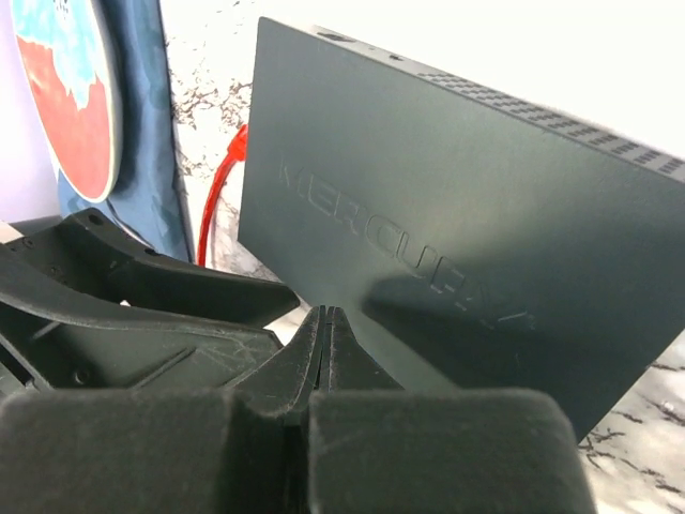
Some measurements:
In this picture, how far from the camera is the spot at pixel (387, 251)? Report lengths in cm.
About 13.9 centimetres.

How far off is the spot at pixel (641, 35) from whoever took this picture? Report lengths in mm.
About 98 millimetres.

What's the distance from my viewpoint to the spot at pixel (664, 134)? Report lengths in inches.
About 4.0 inches.

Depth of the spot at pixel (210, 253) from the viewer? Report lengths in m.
About 0.289 metres.

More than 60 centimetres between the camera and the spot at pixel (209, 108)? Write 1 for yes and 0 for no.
0

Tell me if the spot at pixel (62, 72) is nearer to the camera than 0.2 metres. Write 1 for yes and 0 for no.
0

